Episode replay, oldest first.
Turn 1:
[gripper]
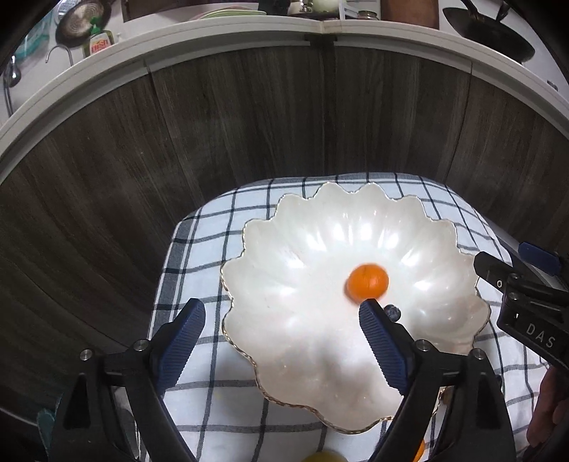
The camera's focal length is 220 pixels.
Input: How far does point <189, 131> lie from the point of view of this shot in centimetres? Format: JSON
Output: {"result_cm": 34.1}
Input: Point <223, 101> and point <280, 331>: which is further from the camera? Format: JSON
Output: {"result": "point <223, 101>"}
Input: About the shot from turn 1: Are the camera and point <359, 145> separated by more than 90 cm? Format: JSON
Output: {"result": false}
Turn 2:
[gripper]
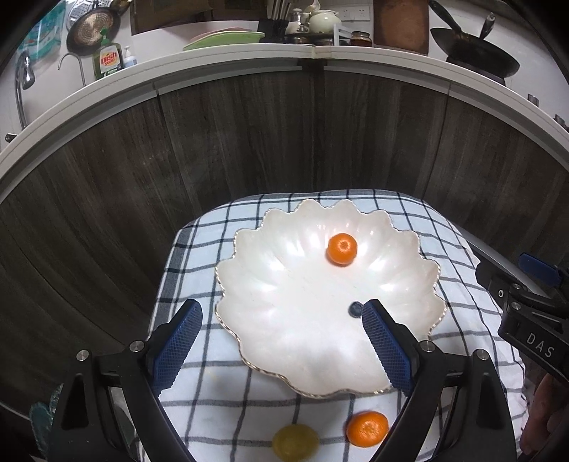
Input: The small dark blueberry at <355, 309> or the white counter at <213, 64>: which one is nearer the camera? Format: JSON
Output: {"result": "small dark blueberry"}
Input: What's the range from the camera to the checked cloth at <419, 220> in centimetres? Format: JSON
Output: {"result_cm": 38.7}
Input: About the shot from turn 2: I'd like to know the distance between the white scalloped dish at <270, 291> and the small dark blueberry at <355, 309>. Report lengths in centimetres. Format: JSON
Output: {"result_cm": 11.8}
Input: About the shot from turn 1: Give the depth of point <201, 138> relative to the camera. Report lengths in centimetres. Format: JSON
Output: {"result_cm": 36.6}
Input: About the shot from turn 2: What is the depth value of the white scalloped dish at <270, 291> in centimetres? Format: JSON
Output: {"result_cm": 30.1}
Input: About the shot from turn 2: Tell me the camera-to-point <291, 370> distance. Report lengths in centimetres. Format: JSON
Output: {"result_cm": 19.9}
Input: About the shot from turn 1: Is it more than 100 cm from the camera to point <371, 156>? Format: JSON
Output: {"result": false}
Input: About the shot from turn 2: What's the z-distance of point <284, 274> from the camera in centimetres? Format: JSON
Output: {"result_cm": 32.1}
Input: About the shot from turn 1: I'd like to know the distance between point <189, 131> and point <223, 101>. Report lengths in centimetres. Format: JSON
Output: {"result_cm": 9.0}
